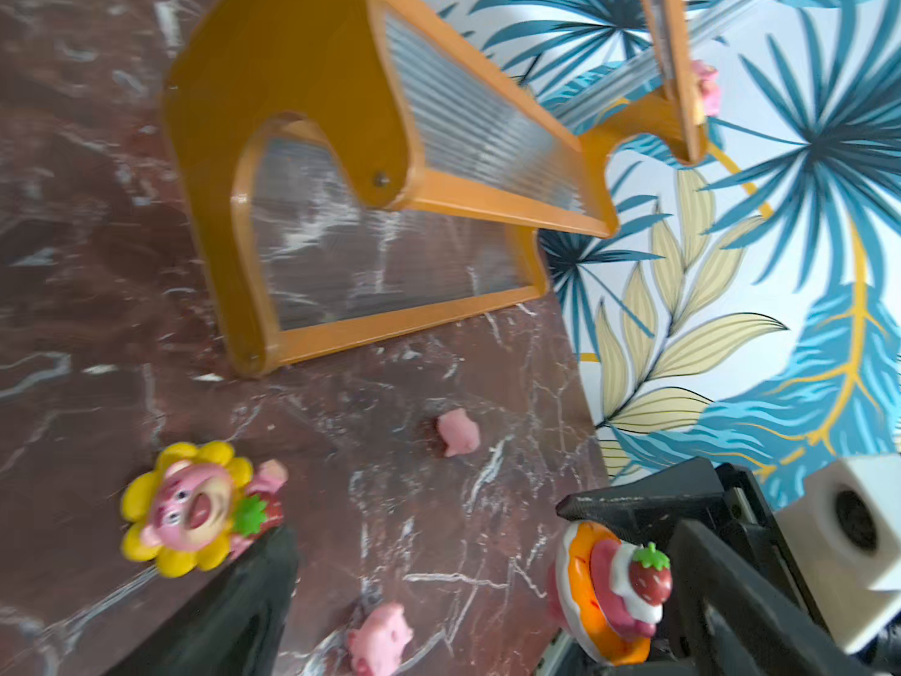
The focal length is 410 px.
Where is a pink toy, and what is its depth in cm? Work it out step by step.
Pixel: (380, 641)
Edge pixels: (349, 647), (412, 634)
Apparent size = √((412 − 349)² + (647 − 634)²) = 64 px
True size ≈ 4.1 cm
Distance from the camera = focal length × true size / apparent size = 410 × 4.1 / 64 = 26.3 cm
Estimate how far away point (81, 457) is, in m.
0.192
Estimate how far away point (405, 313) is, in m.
0.379
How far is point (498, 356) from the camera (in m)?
0.548
